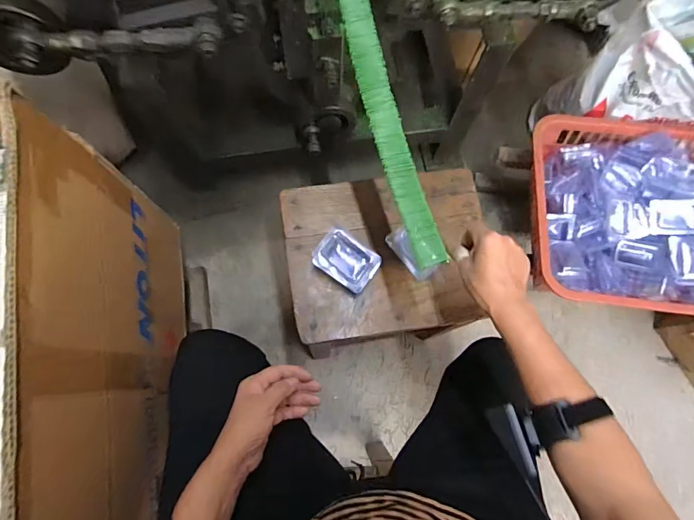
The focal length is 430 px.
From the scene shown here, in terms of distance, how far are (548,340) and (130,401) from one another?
1.636ft

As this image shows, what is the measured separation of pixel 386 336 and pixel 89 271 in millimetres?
707

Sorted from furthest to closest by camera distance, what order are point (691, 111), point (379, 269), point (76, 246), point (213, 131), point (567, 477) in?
point (213, 131)
point (691, 111)
point (379, 269)
point (76, 246)
point (567, 477)

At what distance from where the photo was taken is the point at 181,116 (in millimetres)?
1009

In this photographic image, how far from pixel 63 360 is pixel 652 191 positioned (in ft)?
3.347

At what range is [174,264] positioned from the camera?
0.796 meters

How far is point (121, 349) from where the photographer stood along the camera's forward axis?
53.2cm

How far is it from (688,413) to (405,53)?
1253mm

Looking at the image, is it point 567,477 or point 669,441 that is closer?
point 567,477

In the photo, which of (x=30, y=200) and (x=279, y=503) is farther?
(x=279, y=503)

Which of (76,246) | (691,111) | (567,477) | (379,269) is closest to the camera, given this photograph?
(567,477)

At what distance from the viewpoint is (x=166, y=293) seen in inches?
29.14

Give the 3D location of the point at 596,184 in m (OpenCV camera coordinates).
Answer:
(0.492, -0.149, 0.842)

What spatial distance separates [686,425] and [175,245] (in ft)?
4.284

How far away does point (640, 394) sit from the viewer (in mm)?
1099

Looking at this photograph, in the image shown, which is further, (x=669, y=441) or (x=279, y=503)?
(x=669, y=441)

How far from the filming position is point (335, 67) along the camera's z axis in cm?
72.7

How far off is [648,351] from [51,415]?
1.303 metres

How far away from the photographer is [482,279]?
47.4cm

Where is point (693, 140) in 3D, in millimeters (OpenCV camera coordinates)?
(721, -248, 886)

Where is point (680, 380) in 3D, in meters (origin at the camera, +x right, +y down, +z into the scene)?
(0.881, 0.318, 1.125)

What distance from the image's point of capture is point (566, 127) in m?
0.888

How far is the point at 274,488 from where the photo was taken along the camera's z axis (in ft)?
2.639
